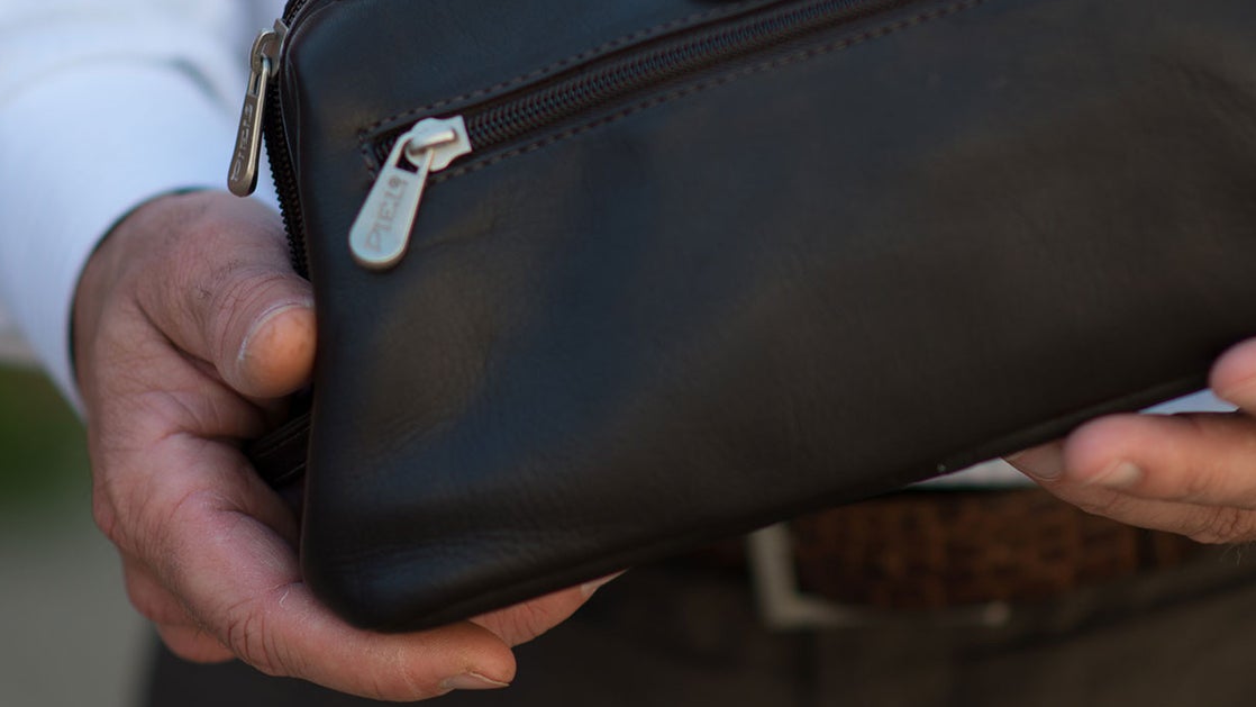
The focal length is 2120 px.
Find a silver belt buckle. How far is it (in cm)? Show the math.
Position in the image: (836, 614)
Opposite edges: (752, 574), (1001, 626)
Size in the image = √((1001 − 752)² + (626 − 574)²) = 254 px
True size ≈ 6.1 cm
Depth = focal length × true size ÷ size in the image = 2120 × 6.1 ÷ 254 = 50.9 cm
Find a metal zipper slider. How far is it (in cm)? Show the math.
Position in the image: (255, 110)
Opposite edges: (237, 195), (274, 20)
Size in the image = √((274 − 237)² + (195 − 20)²) = 179 px
True size ≈ 3.6 cm
Depth = focal length × true size ÷ size in the image = 2120 × 3.6 ÷ 179 = 42.6 cm
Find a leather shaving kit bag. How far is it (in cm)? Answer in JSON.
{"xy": [825, 169], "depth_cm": 39.5}
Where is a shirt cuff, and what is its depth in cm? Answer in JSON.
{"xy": [78, 181], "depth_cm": 50.0}
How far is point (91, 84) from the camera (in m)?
0.517
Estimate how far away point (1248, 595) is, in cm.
50.9
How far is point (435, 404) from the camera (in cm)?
40.2
